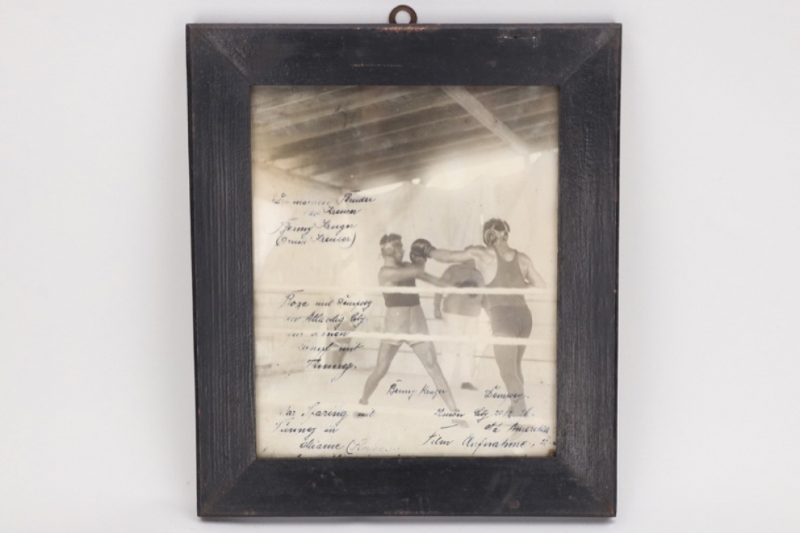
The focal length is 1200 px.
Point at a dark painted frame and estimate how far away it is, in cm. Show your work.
Location: (234, 272)
Edge pixels: (398, 28), (414, 512)
Size in pixels = √((414 − 398)² + (512 − 28)²) = 484 px
Real size ≈ 29.8 cm
Distance = focal length × real size ÷ size in pixels = 1200 × 29.8 ÷ 484 = 73.9 cm
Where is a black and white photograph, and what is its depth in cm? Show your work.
Location: (404, 271)
Edge pixels: (404, 89), (407, 454)
Size in pixels = √((407 − 404)² + (454 − 89)²) = 365 px
Real size ≈ 22.6 cm
Distance = focal length × real size ÷ size in pixels = 1200 × 22.6 ÷ 365 = 74.3 cm
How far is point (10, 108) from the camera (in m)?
0.76
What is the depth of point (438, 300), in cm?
74.7
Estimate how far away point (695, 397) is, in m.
0.77
